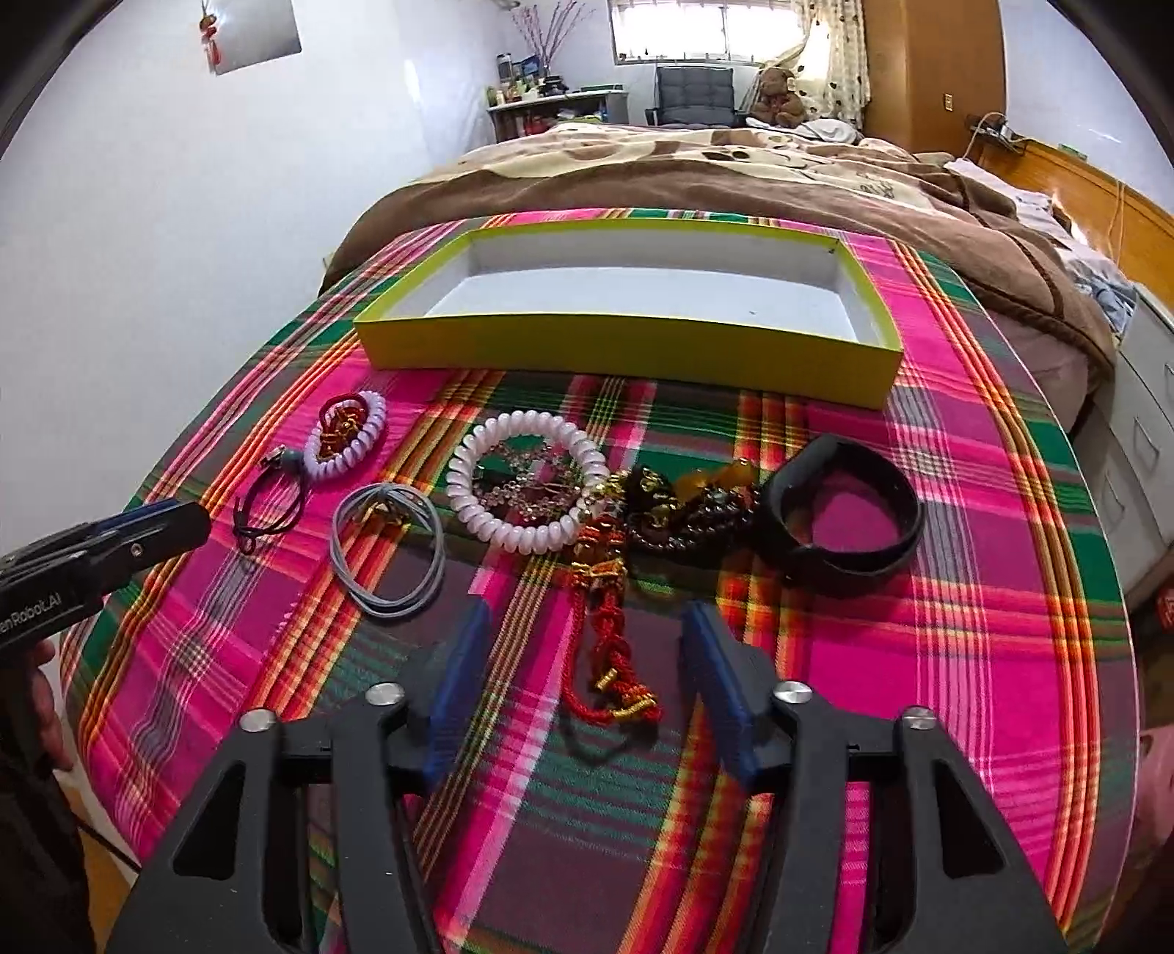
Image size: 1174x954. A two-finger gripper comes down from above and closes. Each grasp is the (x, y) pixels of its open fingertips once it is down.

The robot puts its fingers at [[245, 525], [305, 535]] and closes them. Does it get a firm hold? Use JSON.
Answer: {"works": false, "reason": "slips"}

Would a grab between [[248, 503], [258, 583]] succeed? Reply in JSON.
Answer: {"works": true}

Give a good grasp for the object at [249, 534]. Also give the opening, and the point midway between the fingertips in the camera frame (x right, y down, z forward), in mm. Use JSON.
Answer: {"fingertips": [[265, 566], [271, 506]], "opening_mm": 36, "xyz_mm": [-142, 19, 168]}

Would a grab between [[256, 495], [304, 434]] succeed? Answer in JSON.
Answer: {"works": true}

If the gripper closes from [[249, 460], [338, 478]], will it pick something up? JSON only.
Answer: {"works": false, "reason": "slips"}

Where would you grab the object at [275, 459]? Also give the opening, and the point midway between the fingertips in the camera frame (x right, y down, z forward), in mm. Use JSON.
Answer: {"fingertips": [[302, 424], [412, 434]], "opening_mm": 83, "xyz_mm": [-116, -32, 203]}

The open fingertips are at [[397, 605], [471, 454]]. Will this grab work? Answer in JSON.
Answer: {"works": false, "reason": "blocked"}

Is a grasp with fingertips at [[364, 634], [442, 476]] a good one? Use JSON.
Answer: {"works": true}

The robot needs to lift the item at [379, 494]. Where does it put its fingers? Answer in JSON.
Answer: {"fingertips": [[353, 622], [424, 479]]}

